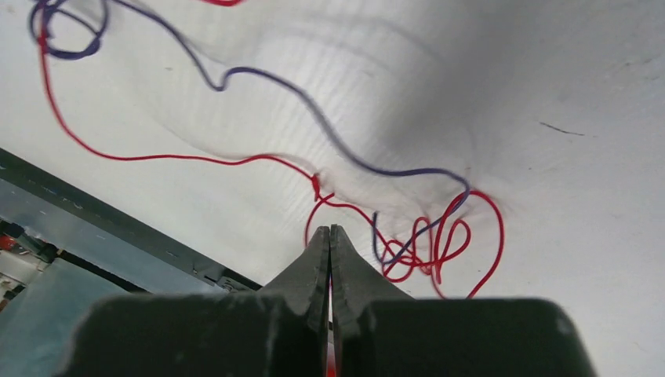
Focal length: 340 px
How far is the spot at pixel <91, 42> from where the picture was taken? (in mm) A rough figure will do. Just the number. -> 162
I want the one farther from the camera, the spot at pixel <615, 255> or the spot at pixel <554, 162>. -> spot at pixel <615, 255>
The spot at pixel <594, 53> is how far from the spot at pixel <608, 356>? (in mm) A rough figure will do. Just the number. -> 234
From the camera's point of view, how much farther is the spot at pixel <407, 115> than the spot at pixel <594, 53>? (in mm) A rough figure will do. Just the number. -> 39
How far off is the spot at pixel <608, 356> from whoever took this picture? (in mm) A rough figure will do. Just the number. -> 225
